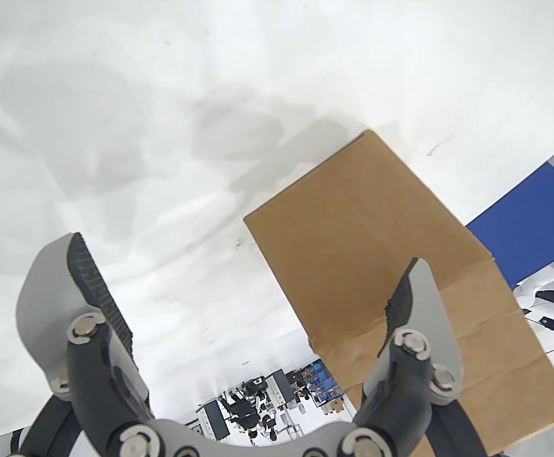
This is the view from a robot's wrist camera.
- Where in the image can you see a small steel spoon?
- not in view
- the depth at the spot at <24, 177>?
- ~88 mm
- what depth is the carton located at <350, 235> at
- ~150 mm
